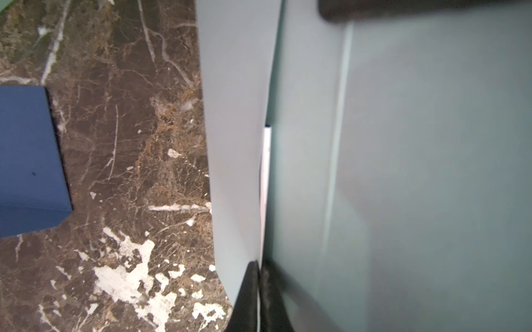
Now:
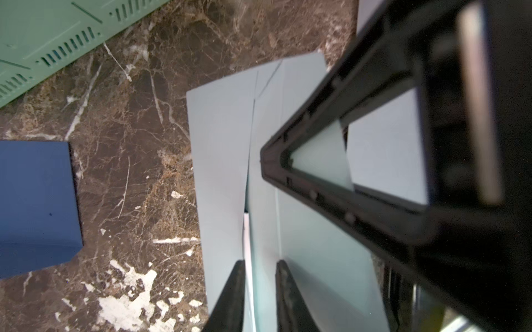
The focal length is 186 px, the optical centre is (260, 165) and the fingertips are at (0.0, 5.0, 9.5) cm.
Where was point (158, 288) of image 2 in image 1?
[157, 260]
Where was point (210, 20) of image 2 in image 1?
out of view
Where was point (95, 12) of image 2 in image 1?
out of view
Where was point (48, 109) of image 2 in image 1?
[18, 45]
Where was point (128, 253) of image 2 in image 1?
[122, 220]
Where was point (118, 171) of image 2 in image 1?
[105, 124]
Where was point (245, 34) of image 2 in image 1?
out of view
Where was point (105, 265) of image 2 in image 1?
[98, 232]
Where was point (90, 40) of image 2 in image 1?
out of view
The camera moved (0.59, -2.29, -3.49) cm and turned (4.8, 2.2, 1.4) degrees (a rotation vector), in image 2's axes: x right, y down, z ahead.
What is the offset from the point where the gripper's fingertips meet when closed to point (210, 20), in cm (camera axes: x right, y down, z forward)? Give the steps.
Same point in image 1: out of view, so can't triangulate
Depth ≈ 16.6 cm
Right of the camera ≈ -4.4 cm
Down from the camera ≈ -12.2 cm
From the fingertips = (right, down, depth) - fingertips = (-4.4, -12.2, 16.6) - (0.0, 5.0, 9.5) = (-4.4, -17.2, 7.1) cm
Is that point where the fingertips would close? no
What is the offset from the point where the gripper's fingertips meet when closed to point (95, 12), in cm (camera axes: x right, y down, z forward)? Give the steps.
Same point in image 1: out of view, so can't triangulate
Depth ≈ 14.2 cm
Right of the camera ≈ -12.6 cm
Down from the camera ≈ -11.0 cm
From the fingertips = (right, down, depth) - fingertips = (-12.6, -11.0, 14.2) - (0.0, 5.0, 9.5) = (-12.6, -16.0, 4.7) cm
Is that point where the fingertips would close? no
